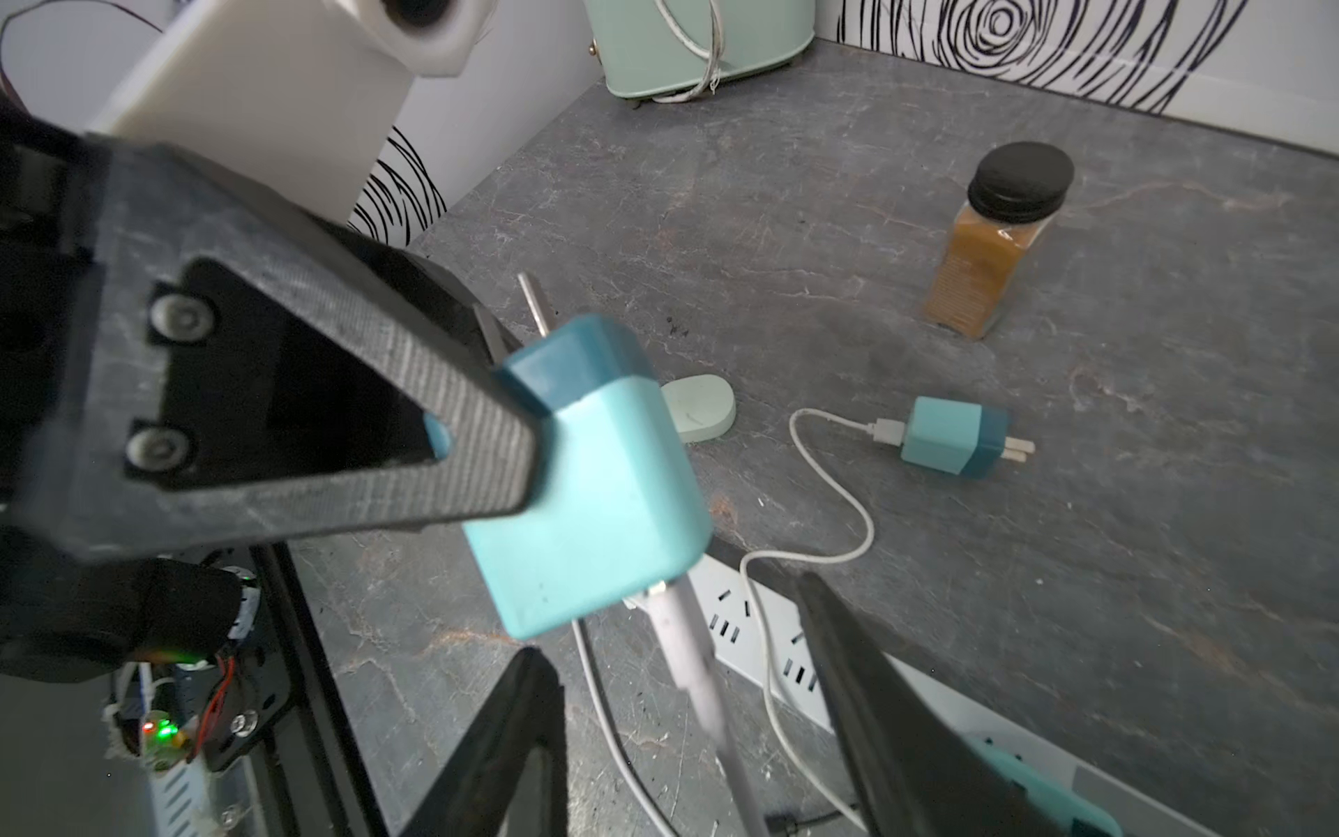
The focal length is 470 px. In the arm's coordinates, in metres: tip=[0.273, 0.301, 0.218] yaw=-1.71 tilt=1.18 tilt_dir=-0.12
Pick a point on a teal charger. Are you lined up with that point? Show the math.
Teal charger: pixel (587, 500)
Where the gripper would land, going straight down: (686, 788)
Gap right in the picture ≈ -0.014 m
Gap up in the picture ≈ 0.021 m
Picture right, in the arm's axes = (cos(yaw), sin(yaw)) = (cos(-1.71), sin(-1.71)) = (-0.139, -0.990)
Picture up, in the arm's axes = (-sin(yaw), cos(yaw)) = (0.990, -0.139)
Move = gap right * picture right + gap up * picture up = -0.014 * (-0.139, -0.990) + 0.021 * (0.990, -0.139) = (0.023, 0.011) m
New position = tip + move = (0.273, 0.301) + (0.023, 0.011) = (0.296, 0.312) m
Distance to move = sqrt(0.023^2 + 0.011^2) = 0.025 m
Lined up (within 0.02 m)? 0.025 >= 0.02, so no
